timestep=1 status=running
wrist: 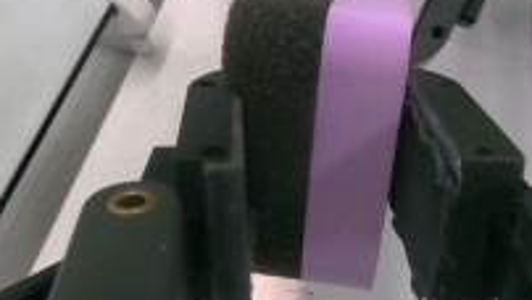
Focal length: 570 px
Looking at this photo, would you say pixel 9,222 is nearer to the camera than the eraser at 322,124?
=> no
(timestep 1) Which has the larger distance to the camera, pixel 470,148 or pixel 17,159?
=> pixel 17,159
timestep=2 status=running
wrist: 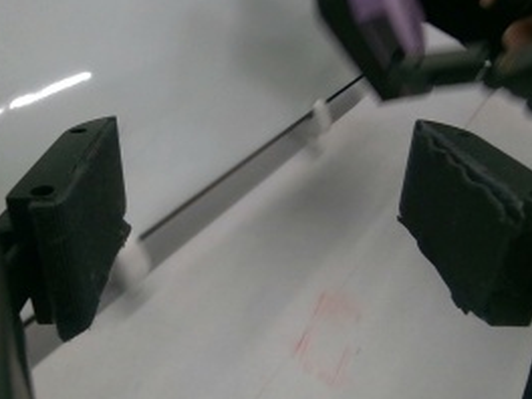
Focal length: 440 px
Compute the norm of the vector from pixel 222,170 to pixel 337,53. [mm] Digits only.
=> 141
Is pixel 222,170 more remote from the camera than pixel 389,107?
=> no
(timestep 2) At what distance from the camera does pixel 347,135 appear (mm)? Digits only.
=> 345
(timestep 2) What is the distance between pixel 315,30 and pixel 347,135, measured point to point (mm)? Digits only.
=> 87
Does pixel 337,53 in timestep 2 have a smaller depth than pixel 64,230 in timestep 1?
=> no
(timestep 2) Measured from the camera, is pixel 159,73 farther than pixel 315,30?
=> no
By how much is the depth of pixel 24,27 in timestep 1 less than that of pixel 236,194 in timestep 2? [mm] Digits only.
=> 76
